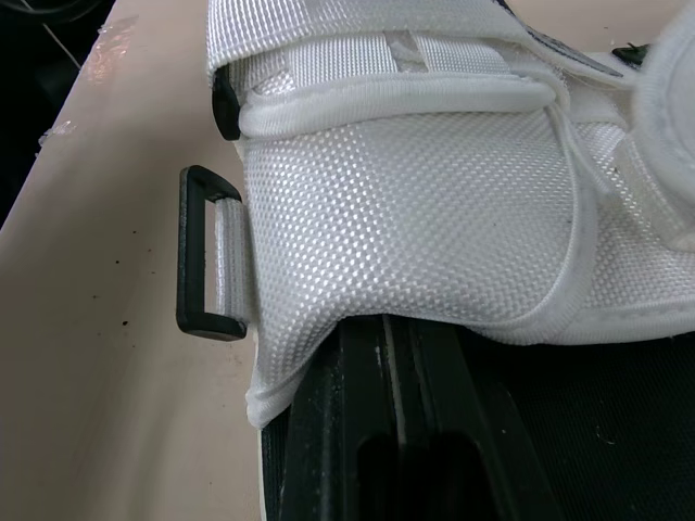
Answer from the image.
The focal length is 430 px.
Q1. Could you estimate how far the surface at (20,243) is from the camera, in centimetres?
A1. I'd say 17 cm.

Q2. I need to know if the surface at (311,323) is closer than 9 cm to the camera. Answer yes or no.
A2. yes

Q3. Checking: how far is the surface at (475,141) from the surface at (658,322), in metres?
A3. Around 0.05 m.

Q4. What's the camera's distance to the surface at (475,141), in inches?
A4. The depth is 3 in.

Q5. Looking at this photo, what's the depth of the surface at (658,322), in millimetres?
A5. 75 mm, roughly.

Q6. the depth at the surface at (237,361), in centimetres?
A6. Its depth is about 12 cm.

